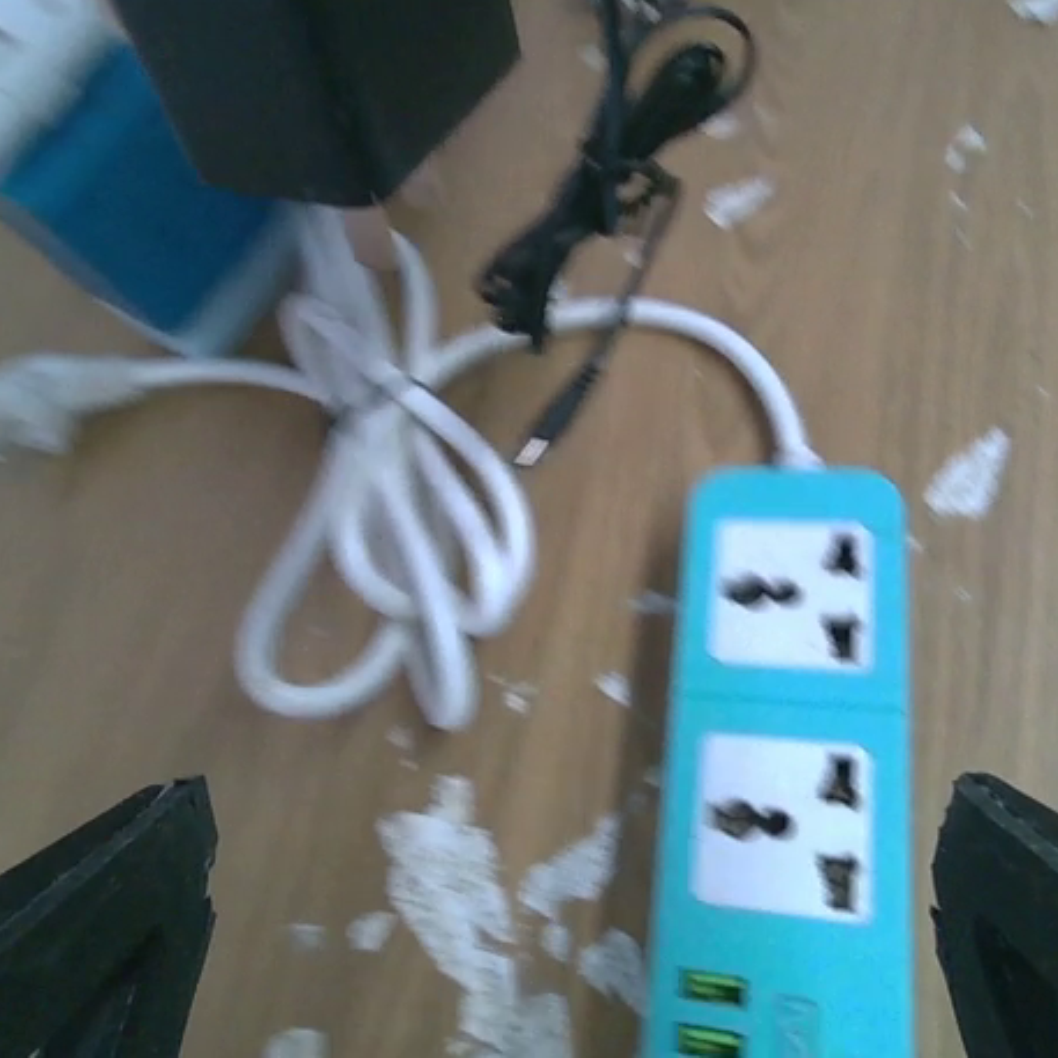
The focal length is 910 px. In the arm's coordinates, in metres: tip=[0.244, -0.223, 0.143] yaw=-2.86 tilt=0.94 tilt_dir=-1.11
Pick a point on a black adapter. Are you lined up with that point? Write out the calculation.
Black adapter: at (313, 68)
Spot straight below the gripper: (695, 899)
Offset right in the picture ~ -0.010 m
Offset up in the picture ~ 0.060 m
Picture right, in the arm's axes = (cos(yaw), sin(yaw)) = (cos(-2.86), sin(-2.86)) = (-0.961, -0.278)
Picture up, in the arm's axes = (-sin(yaw), cos(yaw)) = (0.278, -0.961)
Move = offset right * picture right + offset up * picture up = -0.010 * (-0.961, -0.278) + 0.060 * (0.278, -0.961) = (0.026, -0.055) m
Goal = tip + move = (0.244, -0.223) + (0.026, -0.055) = (0.270, -0.278) m
Distance to move = sqrt(0.026**2 + (-0.055)**2) = 0.061 m
Lined up (within 0.02 m)? 0.061 >= 0.02, so no
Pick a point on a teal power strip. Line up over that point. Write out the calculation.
Teal power strip: at (781, 941)
Spot straight below the gripper: (695, 899)
Offset right in the picture ~ 0.016 m
Offset up in the picture ~ -0.008 m
Picture right, in the arm's axes = (cos(yaw), sin(yaw)) = (cos(-2.86), sin(-2.86)) = (-0.961, -0.278)
Picture up, in the arm's axes = (-sin(yaw), cos(yaw)) = (0.278, -0.961)
Move = offset right * picture right + offset up * picture up = 0.016 * (-0.961, -0.278) + (-0.008) * (0.278, -0.961) = (-0.018, 0.003) m
Goal = tip + move = (0.244, -0.223) + (-0.018, 0.003) = (0.226, -0.220) m
Distance to move = sqrt((-0.018)**2 + 0.003**2) = 0.018 m
Already lined up (within 0.02 m)? 0.018 < 0.02, so yes
